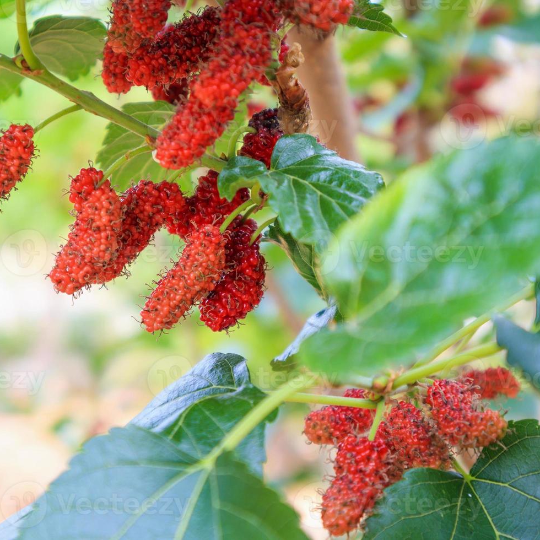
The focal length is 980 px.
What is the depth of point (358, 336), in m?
0.187
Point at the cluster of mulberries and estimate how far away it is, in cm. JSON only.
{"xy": [395, 444], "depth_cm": 23.8}
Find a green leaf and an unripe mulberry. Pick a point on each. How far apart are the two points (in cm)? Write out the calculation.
Green leaf: pixel (157, 496), depth ~ 21.2 cm
Unripe mulberry: pixel (89, 234), depth ~ 22.6 cm
Offset in the image plane ~ 6.0 cm
Depth offset = 22.6 - 21.2 = 1.4 cm
Total distance = sqrt(offset in the image plane**2 + depth offset**2) = sqrt(6.0**2 + 1.4**2) = 6.2 cm
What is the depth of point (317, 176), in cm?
22.2
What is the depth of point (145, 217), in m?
0.237
